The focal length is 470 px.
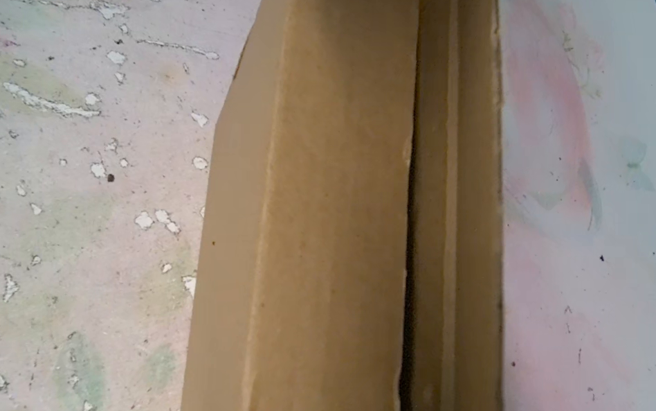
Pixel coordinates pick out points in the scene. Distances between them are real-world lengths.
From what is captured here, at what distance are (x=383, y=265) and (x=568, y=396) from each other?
0.272m

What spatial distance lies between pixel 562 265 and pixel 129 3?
12.38 inches

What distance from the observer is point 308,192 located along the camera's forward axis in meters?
0.103

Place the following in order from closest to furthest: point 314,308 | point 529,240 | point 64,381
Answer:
1. point 314,308
2. point 64,381
3. point 529,240

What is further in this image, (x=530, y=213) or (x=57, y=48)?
(x=530, y=213)

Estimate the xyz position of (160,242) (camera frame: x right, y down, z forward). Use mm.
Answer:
(-83, 19, 235)

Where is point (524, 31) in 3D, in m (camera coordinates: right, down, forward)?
(0.154, -0.124, 0.383)

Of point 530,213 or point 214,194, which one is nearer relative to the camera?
point 214,194

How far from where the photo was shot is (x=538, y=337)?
0.305 meters

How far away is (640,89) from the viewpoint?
0.423 metres

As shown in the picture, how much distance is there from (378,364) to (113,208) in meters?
0.181

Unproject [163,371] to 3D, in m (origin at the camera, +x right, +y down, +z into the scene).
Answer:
(-0.078, 0.075, 0.217)

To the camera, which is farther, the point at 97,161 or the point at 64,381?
the point at 97,161

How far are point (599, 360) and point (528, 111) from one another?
7.03 inches

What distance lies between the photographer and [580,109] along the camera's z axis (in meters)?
0.385

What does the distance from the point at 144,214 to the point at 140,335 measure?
56 mm

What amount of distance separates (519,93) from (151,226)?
0.278 meters

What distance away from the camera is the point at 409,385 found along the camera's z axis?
0.098 metres

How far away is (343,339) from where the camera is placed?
9.4cm

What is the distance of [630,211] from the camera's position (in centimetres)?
37.5

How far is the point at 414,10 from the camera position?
131 mm

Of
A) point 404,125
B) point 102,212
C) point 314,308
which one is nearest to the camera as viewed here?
point 314,308

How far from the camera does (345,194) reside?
10.6 cm
